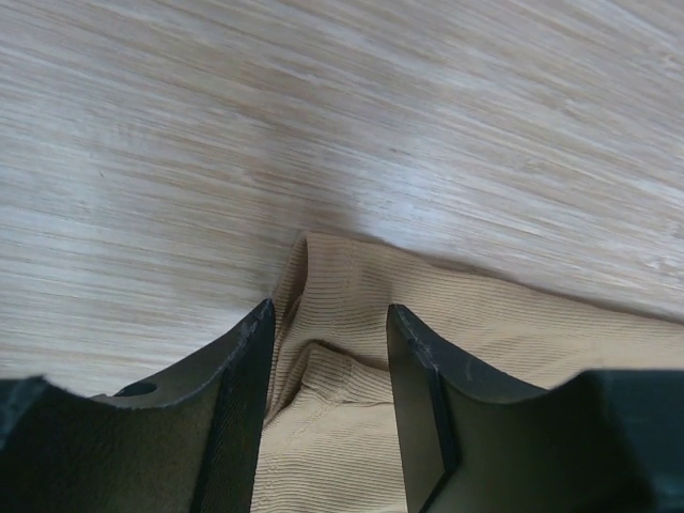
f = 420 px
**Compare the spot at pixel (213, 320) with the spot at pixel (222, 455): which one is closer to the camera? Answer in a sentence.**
Comparing the spot at pixel (213, 320) with the spot at pixel (222, 455), the nearer to the camera is the spot at pixel (222, 455).

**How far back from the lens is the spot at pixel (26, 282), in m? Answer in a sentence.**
From the lens, the spot at pixel (26, 282) is about 0.131 metres away.

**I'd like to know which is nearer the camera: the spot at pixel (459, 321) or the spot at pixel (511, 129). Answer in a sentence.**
Comparing how far the spot at pixel (459, 321) and the spot at pixel (511, 129) are from the camera, the nearer is the spot at pixel (511, 129).

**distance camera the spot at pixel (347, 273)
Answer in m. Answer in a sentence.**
The spot at pixel (347, 273) sits 0.150 metres from the camera.

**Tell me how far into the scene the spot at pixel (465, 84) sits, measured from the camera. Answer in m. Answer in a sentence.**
The spot at pixel (465, 84) has a depth from the camera of 0.131 metres.

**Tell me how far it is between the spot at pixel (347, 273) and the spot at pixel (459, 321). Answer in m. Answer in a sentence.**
As the crow flies, the spot at pixel (347, 273) to the spot at pixel (459, 321) is 0.054 metres.

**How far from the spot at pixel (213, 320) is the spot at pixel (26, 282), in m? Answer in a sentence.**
The vector from the spot at pixel (26, 282) to the spot at pixel (213, 320) has a length of 0.059 metres.

